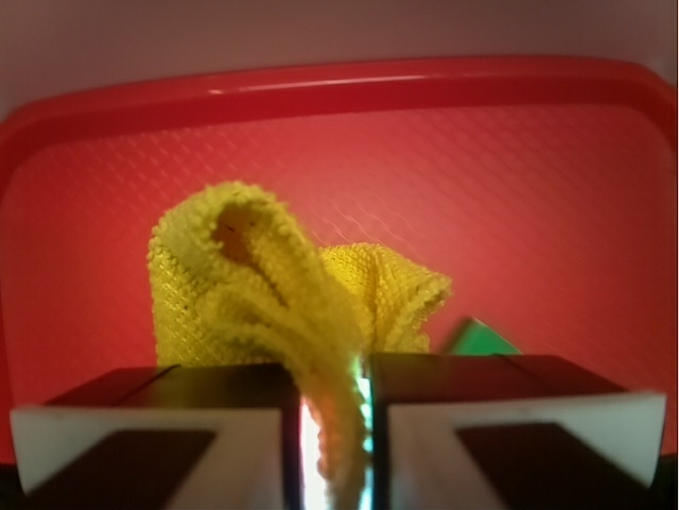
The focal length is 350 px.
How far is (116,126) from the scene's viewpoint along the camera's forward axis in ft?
0.562

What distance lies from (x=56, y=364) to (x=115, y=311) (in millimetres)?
43

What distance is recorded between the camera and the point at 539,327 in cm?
17.4

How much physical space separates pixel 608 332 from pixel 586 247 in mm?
47

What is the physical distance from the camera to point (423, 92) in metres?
0.173

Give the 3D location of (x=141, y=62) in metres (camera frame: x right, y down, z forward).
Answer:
(-0.090, -0.098, 0.166)

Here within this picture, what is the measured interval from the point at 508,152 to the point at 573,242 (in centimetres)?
5.8

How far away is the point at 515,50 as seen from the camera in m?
0.168

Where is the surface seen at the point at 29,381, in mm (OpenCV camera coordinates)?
(-153, 63, 168)

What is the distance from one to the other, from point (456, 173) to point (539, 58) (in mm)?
75

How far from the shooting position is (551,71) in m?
0.169

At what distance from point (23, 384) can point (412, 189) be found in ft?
0.737

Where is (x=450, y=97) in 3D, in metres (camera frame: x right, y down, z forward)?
(0.065, -0.083, 0.174)

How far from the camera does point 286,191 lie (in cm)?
17.4

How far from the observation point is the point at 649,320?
0.175 meters

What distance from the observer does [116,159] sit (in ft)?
0.570

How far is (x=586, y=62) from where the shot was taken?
17.0 cm

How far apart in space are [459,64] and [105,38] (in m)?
0.178
